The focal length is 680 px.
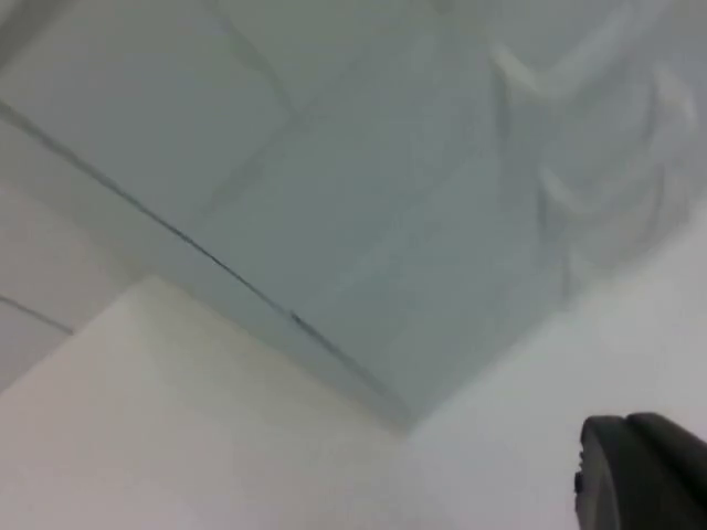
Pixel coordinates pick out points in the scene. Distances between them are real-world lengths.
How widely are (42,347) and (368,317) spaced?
0.410 m

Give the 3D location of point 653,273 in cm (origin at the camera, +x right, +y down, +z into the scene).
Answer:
(17.8, -0.3, 41.0)

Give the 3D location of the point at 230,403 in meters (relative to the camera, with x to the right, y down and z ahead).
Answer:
(-0.095, 0.094, 0.506)

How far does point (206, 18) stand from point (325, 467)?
333mm

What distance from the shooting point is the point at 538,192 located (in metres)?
0.323

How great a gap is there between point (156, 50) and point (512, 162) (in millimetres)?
168

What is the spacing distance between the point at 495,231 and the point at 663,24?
0.366 ft

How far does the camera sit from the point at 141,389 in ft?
1.801

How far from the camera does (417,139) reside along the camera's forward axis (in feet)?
0.838

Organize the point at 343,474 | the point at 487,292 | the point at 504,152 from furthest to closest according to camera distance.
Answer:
the point at 343,474
the point at 487,292
the point at 504,152

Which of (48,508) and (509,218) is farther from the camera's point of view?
(48,508)

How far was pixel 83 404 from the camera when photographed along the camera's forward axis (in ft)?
1.867

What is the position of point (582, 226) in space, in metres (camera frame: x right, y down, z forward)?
(0.122, -0.028, 0.370)

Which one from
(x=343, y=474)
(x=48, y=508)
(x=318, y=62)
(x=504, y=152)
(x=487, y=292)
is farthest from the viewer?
(x=48, y=508)

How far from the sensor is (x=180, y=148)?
0.206 meters

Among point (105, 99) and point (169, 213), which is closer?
point (105, 99)

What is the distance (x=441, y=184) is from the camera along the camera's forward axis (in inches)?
11.12

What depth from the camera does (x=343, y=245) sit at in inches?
10.95

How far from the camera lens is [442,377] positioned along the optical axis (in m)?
0.410

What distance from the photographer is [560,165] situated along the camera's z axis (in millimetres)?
317

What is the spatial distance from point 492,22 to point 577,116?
0.082 meters

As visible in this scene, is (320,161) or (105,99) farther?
(320,161)

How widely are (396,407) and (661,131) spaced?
213 millimetres
